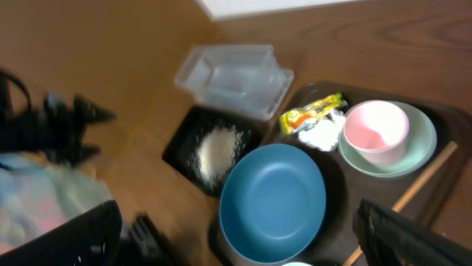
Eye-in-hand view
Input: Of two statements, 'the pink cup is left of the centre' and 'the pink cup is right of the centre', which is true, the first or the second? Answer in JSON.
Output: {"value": "the second"}
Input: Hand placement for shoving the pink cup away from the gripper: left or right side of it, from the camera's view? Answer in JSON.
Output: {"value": "left"}
